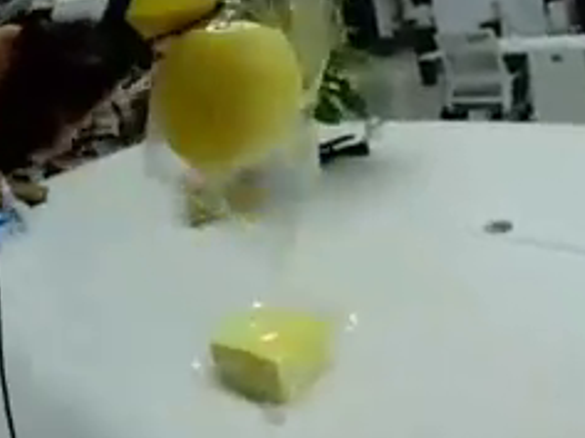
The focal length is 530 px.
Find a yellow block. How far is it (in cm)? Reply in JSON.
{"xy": [271, 355], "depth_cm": 41.2}
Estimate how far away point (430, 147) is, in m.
1.05
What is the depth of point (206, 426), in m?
0.41
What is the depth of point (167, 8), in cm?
25.4
